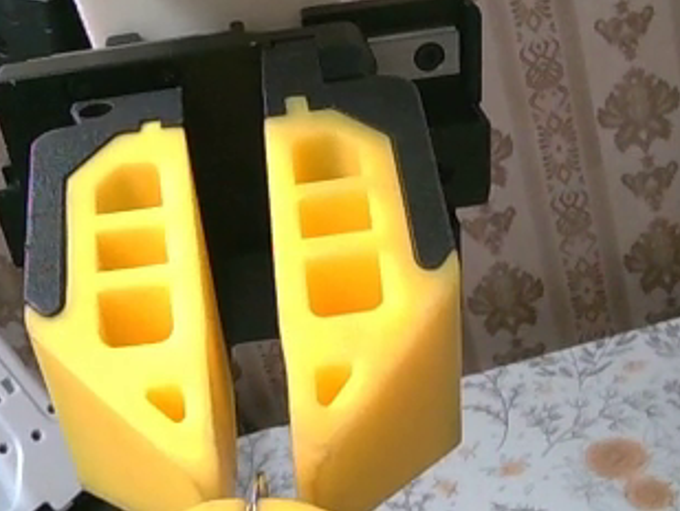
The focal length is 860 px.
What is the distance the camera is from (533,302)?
800 mm

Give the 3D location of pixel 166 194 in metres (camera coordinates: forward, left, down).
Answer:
(0.132, 0.027, -0.009)

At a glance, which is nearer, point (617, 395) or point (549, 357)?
point (617, 395)

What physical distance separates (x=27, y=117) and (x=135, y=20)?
3.0 centimetres

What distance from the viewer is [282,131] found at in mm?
139

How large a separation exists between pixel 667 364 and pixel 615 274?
136mm

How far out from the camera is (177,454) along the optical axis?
106mm

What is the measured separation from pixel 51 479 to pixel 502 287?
47.2 cm

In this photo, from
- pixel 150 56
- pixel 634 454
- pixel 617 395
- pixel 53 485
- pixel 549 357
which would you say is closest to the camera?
pixel 150 56

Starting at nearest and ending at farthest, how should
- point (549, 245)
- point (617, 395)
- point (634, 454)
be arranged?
point (634, 454)
point (617, 395)
point (549, 245)

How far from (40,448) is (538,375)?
41.5 centimetres

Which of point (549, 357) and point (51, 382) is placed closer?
point (51, 382)

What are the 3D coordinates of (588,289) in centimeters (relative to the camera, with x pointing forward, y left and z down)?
(80.1, -22.0, 3.0)

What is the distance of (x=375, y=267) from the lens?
0.124 metres

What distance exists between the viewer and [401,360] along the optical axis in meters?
0.113

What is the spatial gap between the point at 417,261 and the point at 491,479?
51.7cm

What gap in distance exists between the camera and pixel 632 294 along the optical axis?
31.73 inches

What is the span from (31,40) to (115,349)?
16.5cm

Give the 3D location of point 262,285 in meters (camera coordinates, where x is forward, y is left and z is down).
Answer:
(0.180, 0.016, 0.006)

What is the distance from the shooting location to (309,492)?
0.105 m

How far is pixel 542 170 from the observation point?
754mm

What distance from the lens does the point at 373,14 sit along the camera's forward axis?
6.62 inches

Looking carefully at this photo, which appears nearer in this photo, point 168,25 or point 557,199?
point 168,25
